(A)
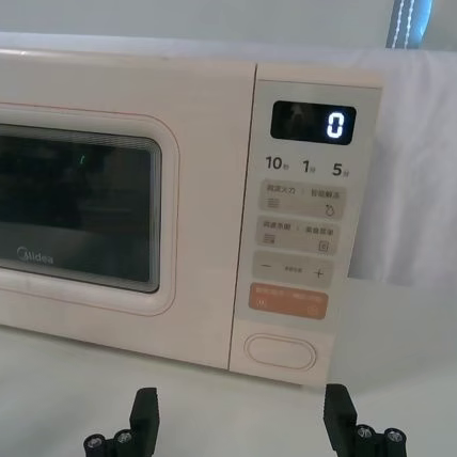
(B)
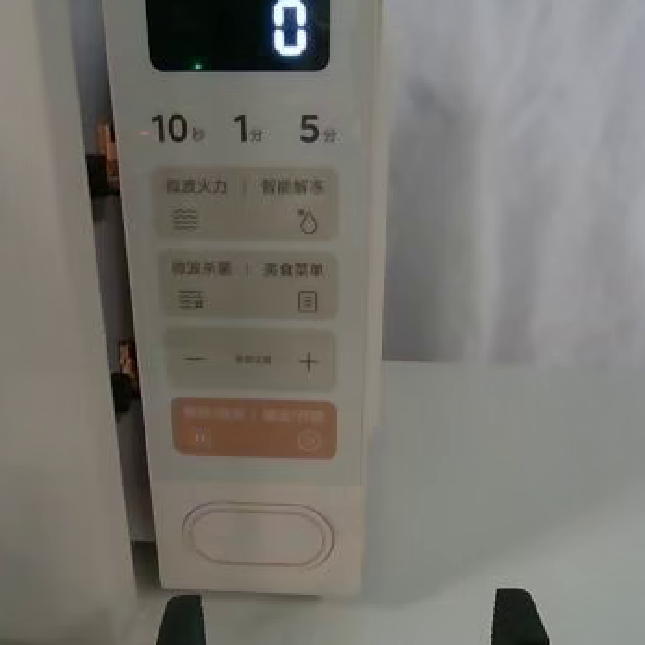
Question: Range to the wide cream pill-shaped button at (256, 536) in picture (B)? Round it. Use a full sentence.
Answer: The picture puts the wide cream pill-shaped button at (256, 536) in picture (B) at a depth of 28 centimetres.

